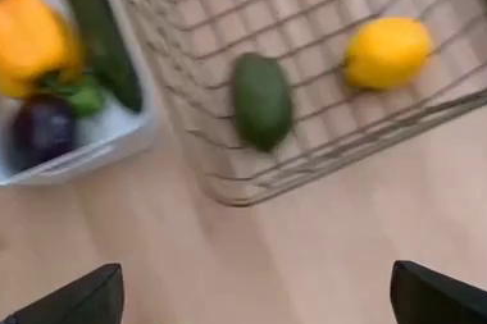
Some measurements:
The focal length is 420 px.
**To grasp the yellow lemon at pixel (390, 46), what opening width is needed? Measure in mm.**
58 mm.

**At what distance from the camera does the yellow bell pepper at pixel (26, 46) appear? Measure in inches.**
11.7 in.

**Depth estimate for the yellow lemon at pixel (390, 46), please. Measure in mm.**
297 mm.

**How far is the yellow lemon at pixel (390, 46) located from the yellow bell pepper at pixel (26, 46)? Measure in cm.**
26.2 cm.

